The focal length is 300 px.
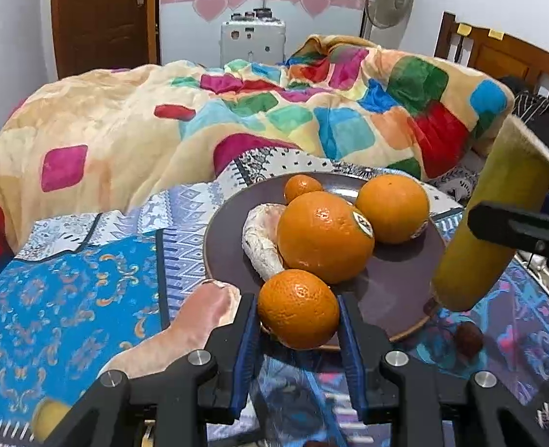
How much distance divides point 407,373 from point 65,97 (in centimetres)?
71.8

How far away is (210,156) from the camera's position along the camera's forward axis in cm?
39.8

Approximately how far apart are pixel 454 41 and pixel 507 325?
163.3 cm

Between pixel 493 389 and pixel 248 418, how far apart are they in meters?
0.13

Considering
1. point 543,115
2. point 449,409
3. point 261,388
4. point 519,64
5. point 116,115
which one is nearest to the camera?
point 449,409

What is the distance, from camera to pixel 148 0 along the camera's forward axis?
4.231 feet

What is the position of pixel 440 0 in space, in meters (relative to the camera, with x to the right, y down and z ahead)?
(0.900, -1.274, 1.135)

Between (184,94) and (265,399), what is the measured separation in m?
0.67

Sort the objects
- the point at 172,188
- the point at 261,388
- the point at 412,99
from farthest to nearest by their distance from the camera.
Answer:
the point at 412,99 > the point at 172,188 > the point at 261,388

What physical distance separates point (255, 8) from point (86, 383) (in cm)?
204.2

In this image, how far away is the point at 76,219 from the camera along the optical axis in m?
0.34

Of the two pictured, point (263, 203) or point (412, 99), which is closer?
point (263, 203)

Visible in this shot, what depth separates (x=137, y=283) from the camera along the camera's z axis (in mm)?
214

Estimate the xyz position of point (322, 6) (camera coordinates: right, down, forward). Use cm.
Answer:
(29.0, -148.4, 162.8)

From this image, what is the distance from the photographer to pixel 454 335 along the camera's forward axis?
0.577 ft

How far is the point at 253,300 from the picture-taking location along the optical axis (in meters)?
0.11

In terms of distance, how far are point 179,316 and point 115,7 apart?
8.432ft

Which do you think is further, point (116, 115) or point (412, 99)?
point (412, 99)

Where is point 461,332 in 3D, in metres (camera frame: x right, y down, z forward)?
(0.128, 0.076, 0.167)

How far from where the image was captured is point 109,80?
2.199 feet

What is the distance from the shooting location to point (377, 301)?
7.67 inches

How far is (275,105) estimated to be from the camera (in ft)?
1.89
